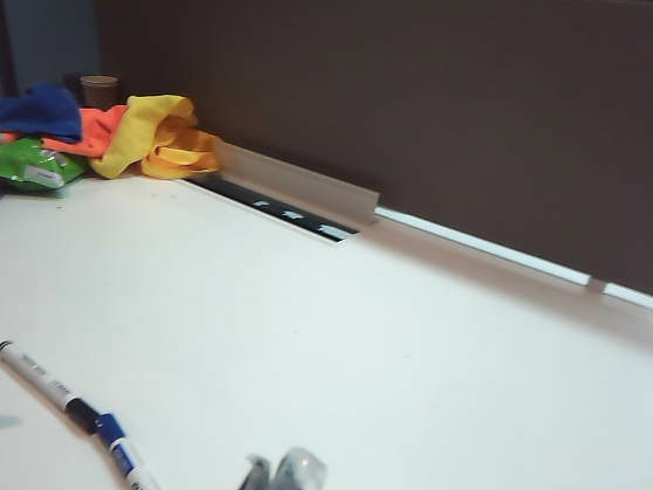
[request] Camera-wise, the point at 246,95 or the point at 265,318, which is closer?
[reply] The point at 265,318.
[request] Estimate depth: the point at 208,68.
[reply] 96.7 centimetres.
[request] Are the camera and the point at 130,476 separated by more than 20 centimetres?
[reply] Yes.
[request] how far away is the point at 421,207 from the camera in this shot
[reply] 80.2 centimetres.
